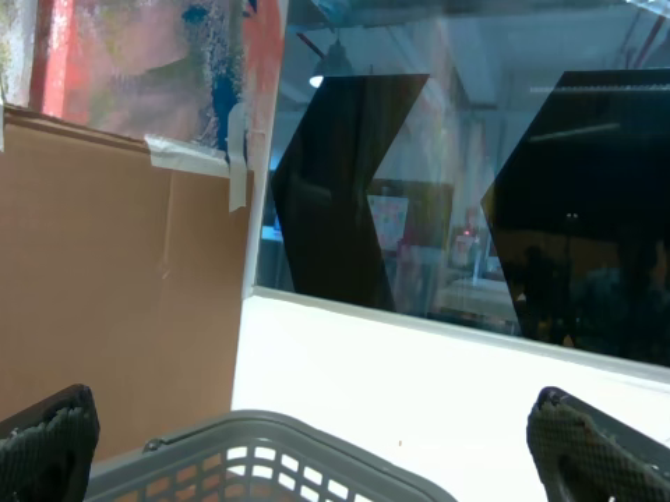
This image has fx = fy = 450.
(1) In this picture, how far from the camera is the spot at <524, 183>? Use millimetres. A rough figure will do. Number only.
Solution: 740
(2) Along the viewing direction, how far away is the spot at <302, 91>? Use millimetres. A rough figure will do. Number only.
Solution: 891
(3) Which is closest to the camera between the spot at <370, 462> and the spot at <356, 198>?
Solution: spot at <370, 462>
(4) Where along the depth axis is the spot at <324, 275>, counting from the camera? Use millimetres. A rough figure will do. Number only.
Solution: 871
